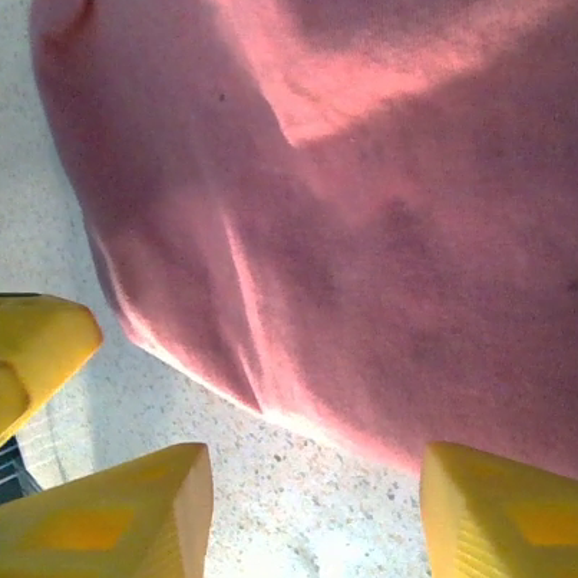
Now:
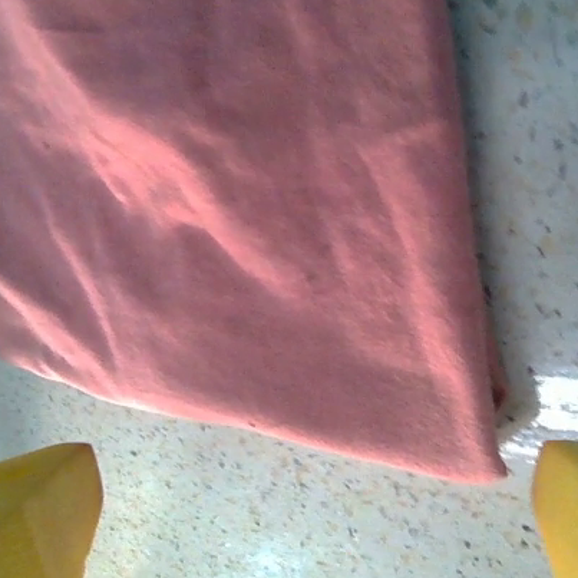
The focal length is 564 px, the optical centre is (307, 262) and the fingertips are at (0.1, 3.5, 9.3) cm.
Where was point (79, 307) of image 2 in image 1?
[226, 291]
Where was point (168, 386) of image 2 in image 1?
[318, 410]
